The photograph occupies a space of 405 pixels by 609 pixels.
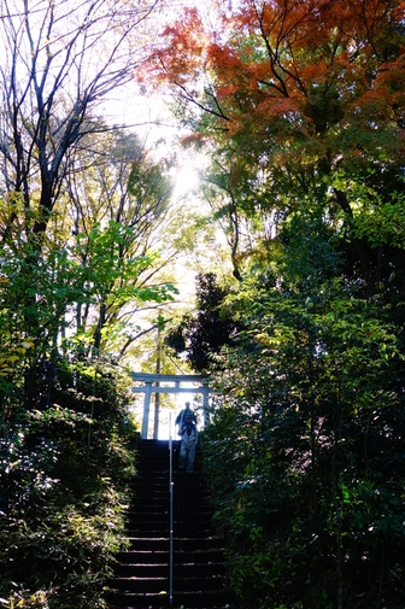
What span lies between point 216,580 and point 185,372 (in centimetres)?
1531

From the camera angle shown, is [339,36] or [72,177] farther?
[72,177]

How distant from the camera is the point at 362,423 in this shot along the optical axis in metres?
5.13

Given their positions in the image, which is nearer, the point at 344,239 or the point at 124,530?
the point at 124,530

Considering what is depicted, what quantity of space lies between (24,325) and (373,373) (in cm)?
416

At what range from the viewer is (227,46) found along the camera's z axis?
8649mm

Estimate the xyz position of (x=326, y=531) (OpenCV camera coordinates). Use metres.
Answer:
(1.07, 1.96, 4.59)

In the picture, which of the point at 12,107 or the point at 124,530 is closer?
the point at 124,530

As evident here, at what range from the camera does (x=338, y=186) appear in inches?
277

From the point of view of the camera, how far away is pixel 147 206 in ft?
45.5

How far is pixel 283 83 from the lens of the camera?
782cm

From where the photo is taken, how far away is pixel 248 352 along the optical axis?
5679mm

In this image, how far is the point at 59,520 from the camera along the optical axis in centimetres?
566

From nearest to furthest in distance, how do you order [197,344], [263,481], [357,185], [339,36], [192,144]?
[263,481], [357,185], [339,36], [192,144], [197,344]

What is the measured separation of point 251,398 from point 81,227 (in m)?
8.94

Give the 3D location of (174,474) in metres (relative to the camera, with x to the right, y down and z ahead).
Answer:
(-0.52, 3.14, 9.98)

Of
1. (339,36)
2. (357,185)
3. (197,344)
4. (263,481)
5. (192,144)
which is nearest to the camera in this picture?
(263,481)

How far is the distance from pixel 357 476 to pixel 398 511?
0.46 metres

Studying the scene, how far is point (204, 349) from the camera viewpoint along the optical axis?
1420 cm

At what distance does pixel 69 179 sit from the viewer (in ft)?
39.7

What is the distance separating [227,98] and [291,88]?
114 centimetres

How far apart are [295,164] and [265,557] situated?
5489 millimetres

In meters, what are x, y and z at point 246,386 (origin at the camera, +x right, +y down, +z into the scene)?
(0.46, 0.85, 5.62)
